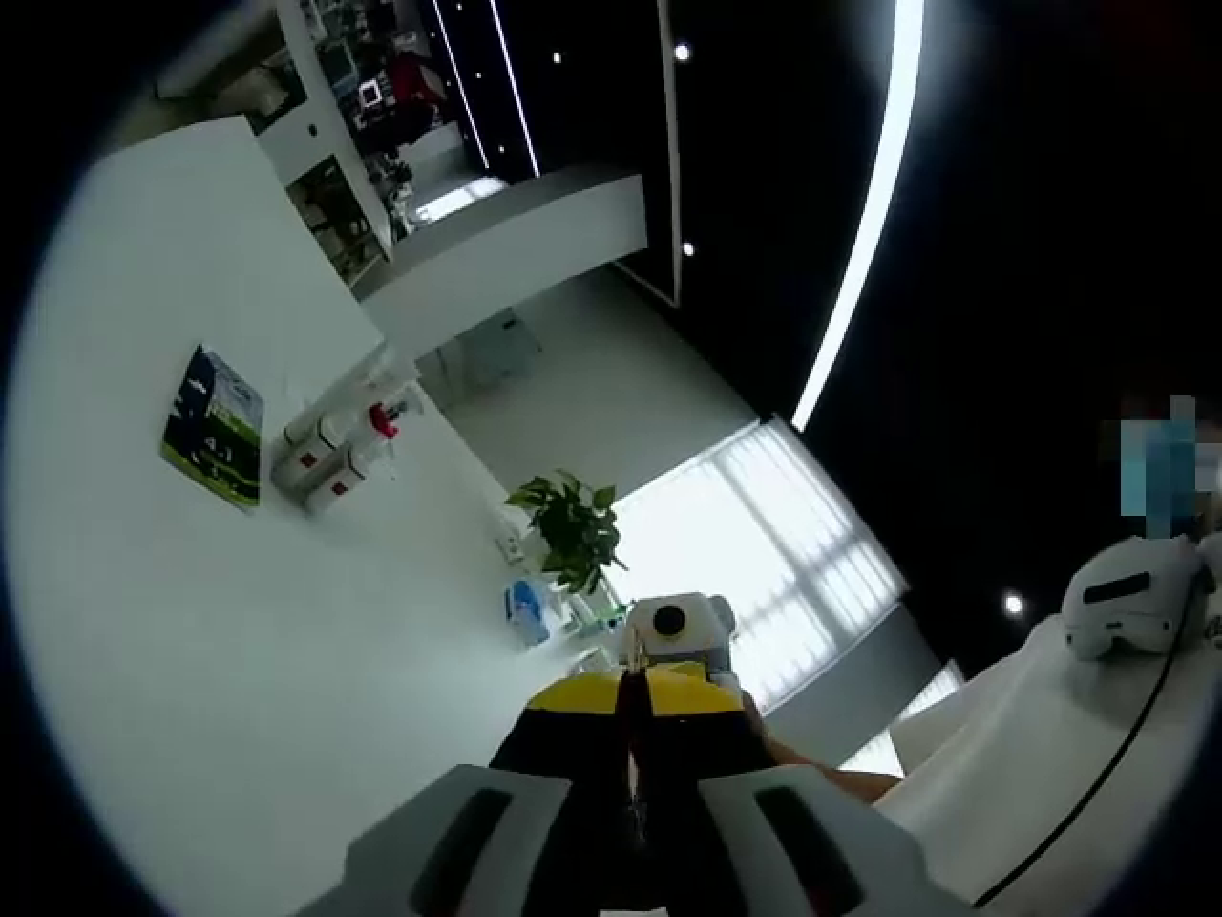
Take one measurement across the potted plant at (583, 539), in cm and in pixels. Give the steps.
Physical size ≈ 32.4 cm
Endpoints: (554, 482), (603, 578)
Size in pixels = √((603 − 554)² + (578 − 482)²) = 108 px
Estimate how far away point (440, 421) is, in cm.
121.4
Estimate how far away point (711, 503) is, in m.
2.69
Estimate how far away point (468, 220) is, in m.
2.20
